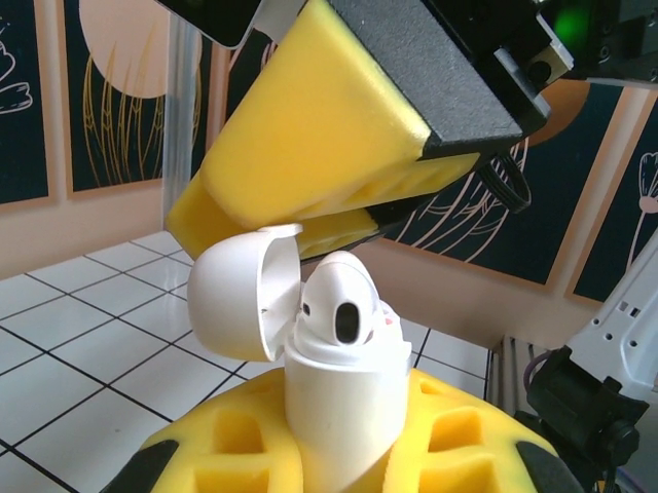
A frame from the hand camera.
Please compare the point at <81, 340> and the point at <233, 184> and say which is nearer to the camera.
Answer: point at <233, 184>
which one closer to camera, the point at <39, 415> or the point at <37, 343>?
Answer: point at <39, 415>
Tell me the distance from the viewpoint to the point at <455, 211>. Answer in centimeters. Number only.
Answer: 70.1
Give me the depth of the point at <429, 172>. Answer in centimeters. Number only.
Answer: 8.7
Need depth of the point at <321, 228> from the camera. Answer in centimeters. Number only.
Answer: 11.2
